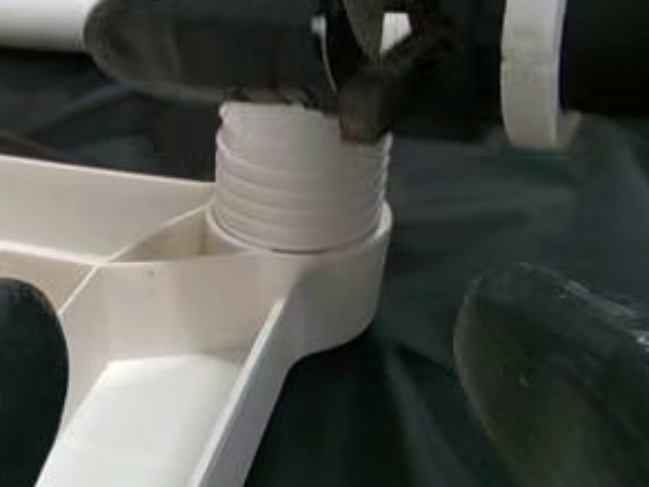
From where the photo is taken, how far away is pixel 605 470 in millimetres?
76

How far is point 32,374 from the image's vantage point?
8.6 centimetres

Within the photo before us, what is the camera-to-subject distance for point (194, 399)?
0.252m

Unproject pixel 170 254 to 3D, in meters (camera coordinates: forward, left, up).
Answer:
(0.270, 0.047, -0.003)

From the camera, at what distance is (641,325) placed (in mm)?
82

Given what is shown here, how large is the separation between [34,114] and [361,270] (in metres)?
0.220

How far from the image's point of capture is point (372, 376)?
10.76 inches

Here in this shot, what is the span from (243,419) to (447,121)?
0.084 meters

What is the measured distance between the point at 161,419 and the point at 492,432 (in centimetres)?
16.0

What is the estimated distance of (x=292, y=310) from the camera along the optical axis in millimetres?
255

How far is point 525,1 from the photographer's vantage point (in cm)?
16.7

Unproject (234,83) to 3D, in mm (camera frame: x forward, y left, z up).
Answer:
(185, 19, 33)

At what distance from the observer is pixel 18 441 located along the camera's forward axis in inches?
3.18

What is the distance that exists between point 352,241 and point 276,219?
0.023 metres

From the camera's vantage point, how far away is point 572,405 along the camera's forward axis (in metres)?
0.081

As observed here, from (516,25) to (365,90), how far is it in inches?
1.22

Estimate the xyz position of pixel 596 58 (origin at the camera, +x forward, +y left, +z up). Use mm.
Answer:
(171, -48, 33)
